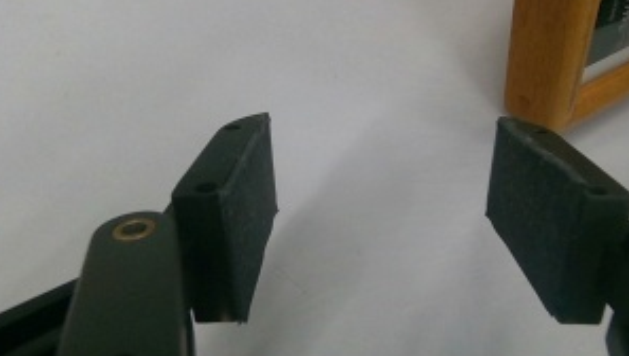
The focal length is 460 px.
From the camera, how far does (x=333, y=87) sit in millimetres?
161

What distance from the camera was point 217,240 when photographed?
0.080 metres

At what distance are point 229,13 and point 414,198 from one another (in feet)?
0.318

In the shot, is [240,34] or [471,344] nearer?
[471,344]

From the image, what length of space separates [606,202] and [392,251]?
0.237 ft

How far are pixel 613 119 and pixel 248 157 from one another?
142mm

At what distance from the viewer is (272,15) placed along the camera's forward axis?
17.3cm

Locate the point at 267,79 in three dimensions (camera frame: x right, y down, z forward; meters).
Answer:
(-0.016, -0.034, 0.161)

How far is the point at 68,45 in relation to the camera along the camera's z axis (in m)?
0.162

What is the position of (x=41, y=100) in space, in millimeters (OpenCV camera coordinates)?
(-86, -25, 152)

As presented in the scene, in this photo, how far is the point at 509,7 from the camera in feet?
0.603

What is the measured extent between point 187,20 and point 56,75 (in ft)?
0.155

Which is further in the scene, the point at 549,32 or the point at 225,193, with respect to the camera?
the point at 549,32

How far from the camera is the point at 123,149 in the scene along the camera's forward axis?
5.75 inches

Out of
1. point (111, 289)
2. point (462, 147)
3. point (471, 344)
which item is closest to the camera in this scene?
point (111, 289)

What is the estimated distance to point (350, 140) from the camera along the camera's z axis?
152 mm

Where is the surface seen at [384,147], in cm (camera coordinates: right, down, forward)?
(2.3, -1.0, 15.2)

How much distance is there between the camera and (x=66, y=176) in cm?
14.1

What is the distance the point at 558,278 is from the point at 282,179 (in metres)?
0.087

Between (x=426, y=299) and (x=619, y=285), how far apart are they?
0.064 metres

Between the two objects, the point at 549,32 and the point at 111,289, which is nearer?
the point at 111,289

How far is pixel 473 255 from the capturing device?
0.136 metres

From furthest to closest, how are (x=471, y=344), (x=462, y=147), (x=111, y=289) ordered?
(x=462, y=147) → (x=471, y=344) → (x=111, y=289)
